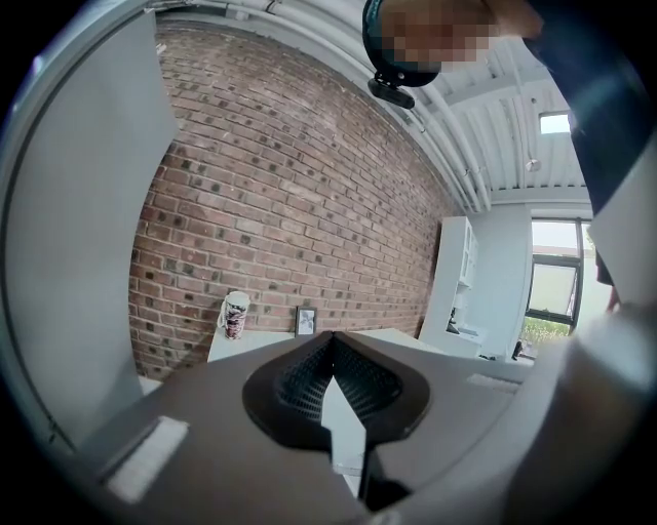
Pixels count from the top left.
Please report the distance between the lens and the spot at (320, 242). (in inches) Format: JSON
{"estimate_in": 30}
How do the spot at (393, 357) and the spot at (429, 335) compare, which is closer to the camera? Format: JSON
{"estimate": "spot at (393, 357)"}
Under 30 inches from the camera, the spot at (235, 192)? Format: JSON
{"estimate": true}
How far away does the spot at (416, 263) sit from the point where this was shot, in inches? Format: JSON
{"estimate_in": 50}
